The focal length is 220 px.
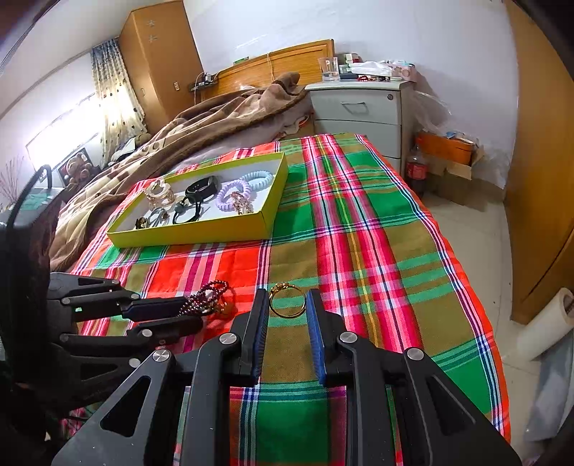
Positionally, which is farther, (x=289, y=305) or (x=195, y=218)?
(x=195, y=218)

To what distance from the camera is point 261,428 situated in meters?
0.097

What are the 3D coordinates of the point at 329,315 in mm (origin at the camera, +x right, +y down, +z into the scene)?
(20, 34, 96)

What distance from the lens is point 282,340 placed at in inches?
5.67

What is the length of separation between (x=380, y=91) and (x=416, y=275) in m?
0.777

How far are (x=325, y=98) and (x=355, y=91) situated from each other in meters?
0.140

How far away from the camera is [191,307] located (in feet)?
0.532

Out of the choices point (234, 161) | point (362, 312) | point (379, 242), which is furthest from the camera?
point (234, 161)

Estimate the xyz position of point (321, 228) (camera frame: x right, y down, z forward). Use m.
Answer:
(0.036, -0.012, 0.215)

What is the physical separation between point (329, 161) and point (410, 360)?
303mm

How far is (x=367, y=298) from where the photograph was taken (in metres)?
0.152

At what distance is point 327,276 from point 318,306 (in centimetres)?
7.5

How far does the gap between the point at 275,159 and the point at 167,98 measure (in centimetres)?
204.3

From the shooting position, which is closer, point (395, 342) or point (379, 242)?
point (395, 342)

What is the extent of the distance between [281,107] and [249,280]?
80.2cm

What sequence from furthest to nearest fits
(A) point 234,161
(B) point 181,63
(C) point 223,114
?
(B) point 181,63, (C) point 223,114, (A) point 234,161

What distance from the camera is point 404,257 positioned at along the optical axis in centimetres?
16.8

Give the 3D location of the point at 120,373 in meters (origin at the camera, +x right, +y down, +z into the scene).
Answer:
(-0.089, 0.071, 0.077)

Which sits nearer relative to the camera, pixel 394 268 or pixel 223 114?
pixel 394 268

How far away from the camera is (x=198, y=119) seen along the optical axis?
1184mm

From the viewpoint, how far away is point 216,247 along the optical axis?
0.232 metres

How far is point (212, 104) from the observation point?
4.130ft

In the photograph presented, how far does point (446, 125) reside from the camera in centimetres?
75.5
